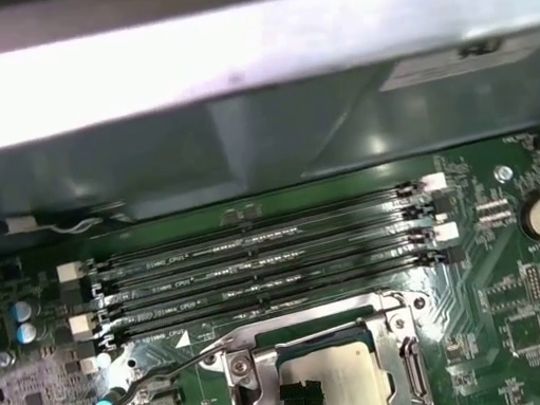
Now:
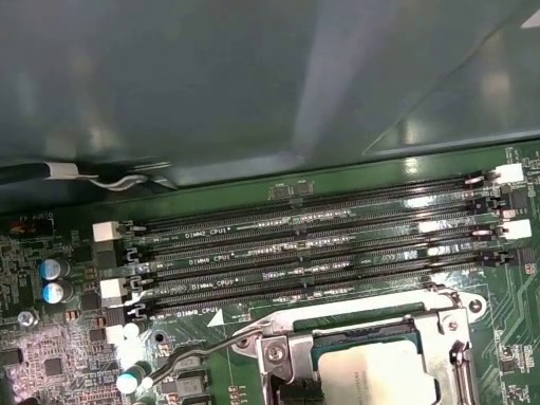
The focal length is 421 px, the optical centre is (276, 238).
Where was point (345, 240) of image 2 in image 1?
[294, 255]
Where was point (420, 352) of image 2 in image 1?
[372, 350]
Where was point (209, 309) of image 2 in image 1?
[176, 331]
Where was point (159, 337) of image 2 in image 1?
[131, 363]
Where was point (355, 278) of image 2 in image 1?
[307, 289]
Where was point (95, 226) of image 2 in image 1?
[59, 268]
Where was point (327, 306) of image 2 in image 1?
[284, 317]
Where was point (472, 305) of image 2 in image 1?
[417, 302]
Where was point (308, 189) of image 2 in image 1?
[256, 212]
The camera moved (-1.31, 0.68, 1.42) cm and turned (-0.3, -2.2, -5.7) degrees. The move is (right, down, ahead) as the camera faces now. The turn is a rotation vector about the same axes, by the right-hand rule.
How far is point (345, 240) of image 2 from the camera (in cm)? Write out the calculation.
In image 1: (294, 255)
Lens distortion: small
Corrected for the turn = (294, 255) rotated by (0.3, 2.2, 5.7) degrees = (309, 255)
Disparity in x = 309 - 345 = -36 px
Pixels from centre = 309 - 276 = 33 px
Depth = (focal length * move right - pixels from centre * move ahead) / disparity = (421 * (-1.31) - 33 * 1.42) / (-36) = (-551.51 - 46.86) / (-36) = -598.37 / (-36) = 16.6 cm
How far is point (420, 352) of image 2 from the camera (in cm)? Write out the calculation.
In image 1: (372, 350)
Lens distortion: small
Corrected for the turn = (372, 350) rotated by (0.3, 2.2, 5.7) degrees = (377, 358)
Disparity in x = 377 - 420 = -43 px
Pixels from centre = 377 - 276 = 101 px
Depth = (focal length * move right - pixels from centre * move ahead) / disparity = (421 * (-1.31) - 101 * 1.42) / (-43) = (-551.51 - 143.42) / (-43) = -694.93 / (-43) = 16.2 cm
